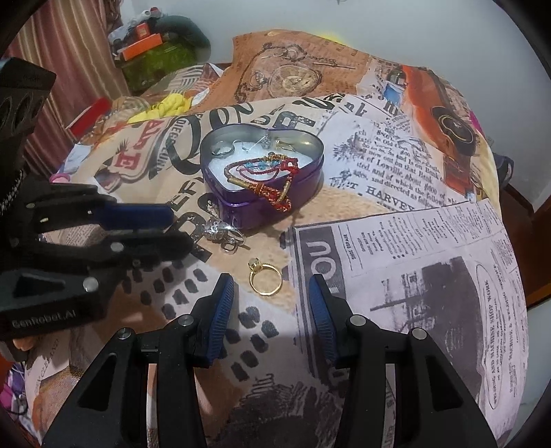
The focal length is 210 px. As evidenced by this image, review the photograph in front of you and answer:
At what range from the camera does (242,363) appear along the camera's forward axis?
0.304 feet

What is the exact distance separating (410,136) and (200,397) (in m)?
0.307

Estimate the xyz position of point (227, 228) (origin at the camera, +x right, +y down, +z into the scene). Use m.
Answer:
(-0.028, 0.001, 0.145)

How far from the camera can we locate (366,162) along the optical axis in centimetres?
18.2

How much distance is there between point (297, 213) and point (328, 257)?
42mm

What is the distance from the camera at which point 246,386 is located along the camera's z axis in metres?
0.084

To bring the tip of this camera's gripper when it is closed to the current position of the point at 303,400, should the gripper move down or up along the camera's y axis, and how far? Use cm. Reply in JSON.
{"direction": "down", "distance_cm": 4.7}

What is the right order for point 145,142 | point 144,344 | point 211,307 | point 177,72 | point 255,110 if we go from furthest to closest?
point 177,72 → point 255,110 → point 145,142 → point 211,307 → point 144,344

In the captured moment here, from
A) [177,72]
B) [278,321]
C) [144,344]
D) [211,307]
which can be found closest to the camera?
[144,344]

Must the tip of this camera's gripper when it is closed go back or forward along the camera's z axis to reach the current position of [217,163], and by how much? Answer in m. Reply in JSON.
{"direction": "forward", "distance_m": 0.021}

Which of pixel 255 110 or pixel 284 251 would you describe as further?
pixel 255 110

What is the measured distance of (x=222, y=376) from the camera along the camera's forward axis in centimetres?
8.6

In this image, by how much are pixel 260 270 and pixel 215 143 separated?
0.378 feet

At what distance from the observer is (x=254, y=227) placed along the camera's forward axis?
5.80 inches

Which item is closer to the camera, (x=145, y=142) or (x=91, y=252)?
(x=91, y=252)

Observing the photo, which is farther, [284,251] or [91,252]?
[284,251]

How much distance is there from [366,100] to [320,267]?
29.7 cm

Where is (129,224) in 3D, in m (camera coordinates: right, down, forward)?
(-0.086, -0.002, 0.111)

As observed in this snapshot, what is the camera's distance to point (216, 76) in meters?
0.735

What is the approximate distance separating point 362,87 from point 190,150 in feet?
1.126

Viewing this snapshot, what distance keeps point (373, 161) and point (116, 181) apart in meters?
0.287

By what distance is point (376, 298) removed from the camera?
0.112m

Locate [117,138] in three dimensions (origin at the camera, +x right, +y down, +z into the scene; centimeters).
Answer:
(-24.2, -14.3, 25.6)

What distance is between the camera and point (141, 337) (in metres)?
0.066

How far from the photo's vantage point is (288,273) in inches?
5.06

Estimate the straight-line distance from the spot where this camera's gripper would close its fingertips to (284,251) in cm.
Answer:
2.5

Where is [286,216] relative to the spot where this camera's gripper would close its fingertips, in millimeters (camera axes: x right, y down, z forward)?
(12, -45, 27)
